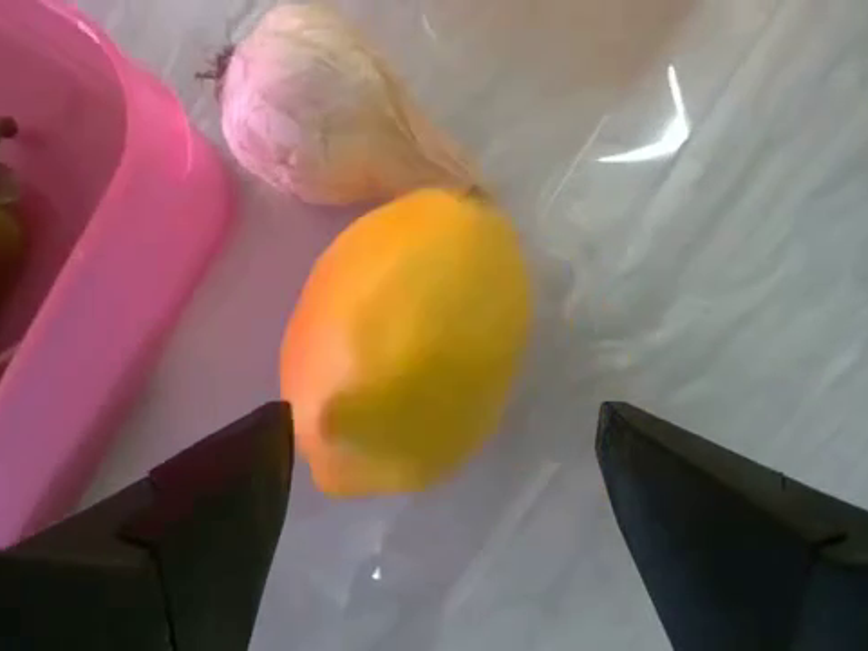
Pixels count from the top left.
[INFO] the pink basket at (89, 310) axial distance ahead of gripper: 1.3 cm
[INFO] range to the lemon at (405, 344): 11.2 cm
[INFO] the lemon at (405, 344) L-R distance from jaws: Left by 0.9 cm
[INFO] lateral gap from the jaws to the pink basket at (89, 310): Left by 7.1 cm
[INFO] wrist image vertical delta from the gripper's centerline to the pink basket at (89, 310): Up by 2.0 cm
